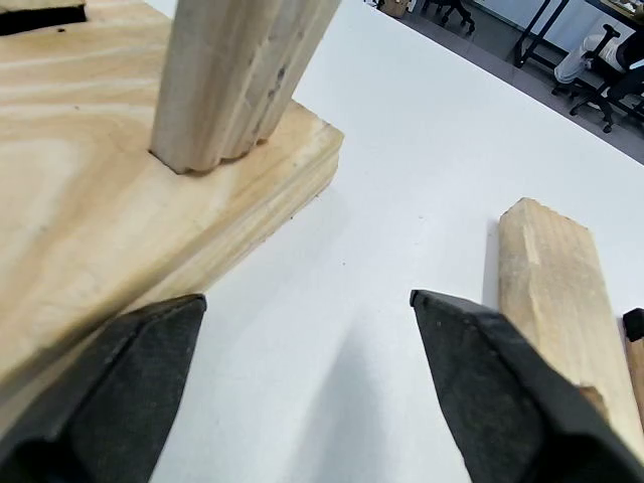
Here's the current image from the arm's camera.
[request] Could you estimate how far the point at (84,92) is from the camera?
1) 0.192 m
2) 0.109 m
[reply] 2) 0.109 m
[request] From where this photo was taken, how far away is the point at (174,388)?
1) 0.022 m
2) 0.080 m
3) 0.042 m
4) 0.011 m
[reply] 2) 0.080 m
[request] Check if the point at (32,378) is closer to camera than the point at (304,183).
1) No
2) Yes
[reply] 2) Yes
